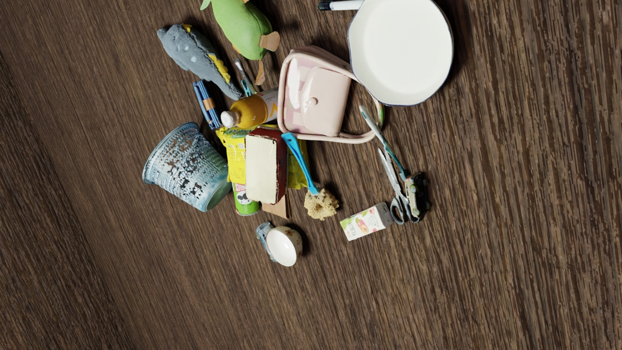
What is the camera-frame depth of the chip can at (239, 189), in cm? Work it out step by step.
Opposite edges: (232, 145), (248, 216)
Actual size across the line of sight ≈ 20.2 cm
Size in the image = √((248 − 232)² + (216 − 145)²) = 73 px
Focal length ≈ 450 px
Depth = focal length × actual size / size in the image = 450 × 20.2 / 73 = 124.5 cm
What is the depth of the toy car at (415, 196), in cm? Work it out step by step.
Opposite edges: (414, 174), (421, 219)
Actual size across the line of sight ≈ 9.1 cm
Size in the image = √((421 − 414)² + (219 − 174)²) = 46 px
Depth = focal length × actual size / size in the image = 450 × 9.1 / 46 = 89.0 cm
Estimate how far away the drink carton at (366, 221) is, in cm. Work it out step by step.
Opposite edges: (344, 233), (390, 212)
Actual size across the line of sight ≈ 11.3 cm
Size in the image = √((390 − 344)² + (233 − 212)²) = 51 px
Depth = focal length × actual size / size in the image = 450 × 11.3 / 51 = 99.7 cm
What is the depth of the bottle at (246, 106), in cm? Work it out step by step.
Opposite edges: (220, 118), (277, 101)
Actual size across the line of sight ≈ 13.3 cm
Size in the image = √((277 − 220)² + (118 − 101)²) = 59 px
Depth = focal length × actual size / size in the image = 450 × 13.3 / 59 = 101.4 cm
